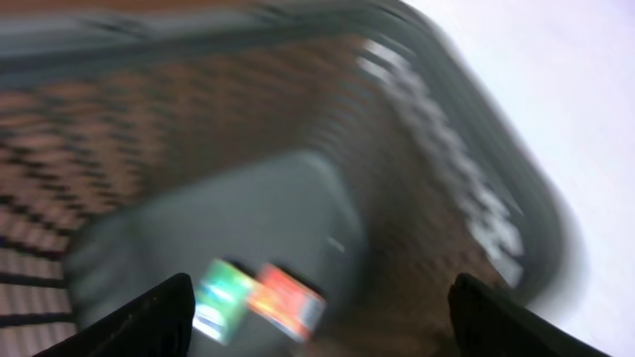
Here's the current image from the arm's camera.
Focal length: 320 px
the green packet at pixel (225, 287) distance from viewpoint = 39 cm
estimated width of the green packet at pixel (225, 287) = 6 cm
